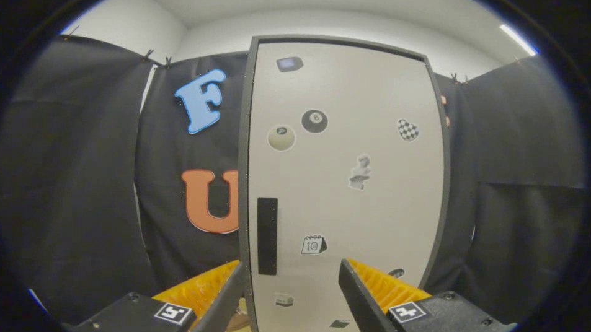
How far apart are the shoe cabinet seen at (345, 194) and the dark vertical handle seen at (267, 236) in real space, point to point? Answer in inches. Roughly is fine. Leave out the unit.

6

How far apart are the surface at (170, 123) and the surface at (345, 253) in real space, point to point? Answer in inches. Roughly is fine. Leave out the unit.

37

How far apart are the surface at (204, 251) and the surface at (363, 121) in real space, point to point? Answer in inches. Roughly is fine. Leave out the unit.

33

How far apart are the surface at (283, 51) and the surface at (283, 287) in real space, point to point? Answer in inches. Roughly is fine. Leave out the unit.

21

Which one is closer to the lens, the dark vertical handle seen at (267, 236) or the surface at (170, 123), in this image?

dark vertical handle seen at (267, 236)

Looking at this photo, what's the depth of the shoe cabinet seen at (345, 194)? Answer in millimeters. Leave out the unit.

317

